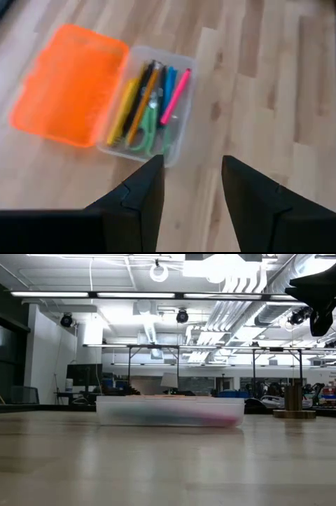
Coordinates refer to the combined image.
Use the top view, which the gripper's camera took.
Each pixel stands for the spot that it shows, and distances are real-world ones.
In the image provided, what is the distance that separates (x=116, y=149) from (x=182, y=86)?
16.7cm

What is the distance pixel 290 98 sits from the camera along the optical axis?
0.463 meters

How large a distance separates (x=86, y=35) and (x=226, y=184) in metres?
0.437

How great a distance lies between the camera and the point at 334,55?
51.8 centimetres

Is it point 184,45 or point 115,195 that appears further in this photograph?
point 184,45

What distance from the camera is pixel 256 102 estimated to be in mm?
454

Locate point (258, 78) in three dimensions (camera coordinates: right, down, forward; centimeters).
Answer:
(19.3, -10.1, 47.6)

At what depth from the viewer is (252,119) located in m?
0.438

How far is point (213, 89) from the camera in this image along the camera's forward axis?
18.02 inches

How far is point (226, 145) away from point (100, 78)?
0.892ft

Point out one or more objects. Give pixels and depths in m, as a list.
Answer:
- green-handled scissors (148, 132): 0.391 m

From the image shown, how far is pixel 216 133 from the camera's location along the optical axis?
1.383 feet

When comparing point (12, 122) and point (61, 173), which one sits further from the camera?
point (61, 173)

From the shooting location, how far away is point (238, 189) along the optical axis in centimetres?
8.3

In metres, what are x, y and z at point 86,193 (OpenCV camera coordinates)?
(-0.131, 0.108, 0.368)

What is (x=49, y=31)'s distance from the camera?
481 millimetres

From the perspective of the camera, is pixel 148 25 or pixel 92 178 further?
pixel 148 25

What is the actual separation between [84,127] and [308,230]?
0.399 metres
